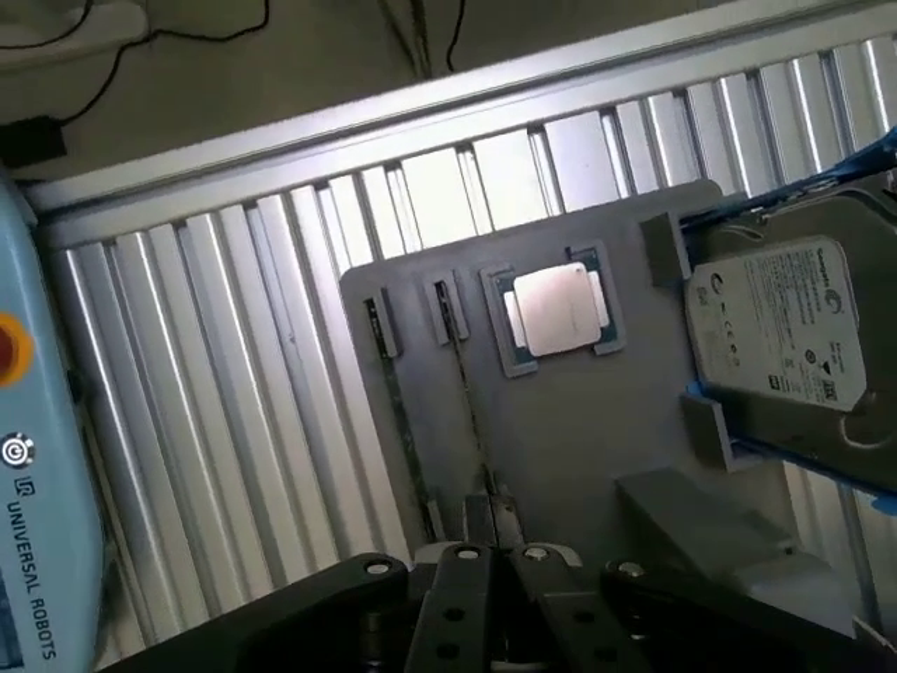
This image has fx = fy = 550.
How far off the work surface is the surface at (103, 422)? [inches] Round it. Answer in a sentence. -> It's 0 inches up.
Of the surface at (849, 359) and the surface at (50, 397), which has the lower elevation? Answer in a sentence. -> It's the surface at (50, 397).
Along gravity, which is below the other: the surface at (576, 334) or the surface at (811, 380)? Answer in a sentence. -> It's the surface at (576, 334).
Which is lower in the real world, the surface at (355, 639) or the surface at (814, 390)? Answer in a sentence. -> The surface at (814, 390) is lower.
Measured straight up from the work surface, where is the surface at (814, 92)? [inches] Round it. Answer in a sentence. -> Its height is 0 inches.
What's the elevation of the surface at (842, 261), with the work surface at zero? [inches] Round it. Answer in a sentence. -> Its height is 5 inches.
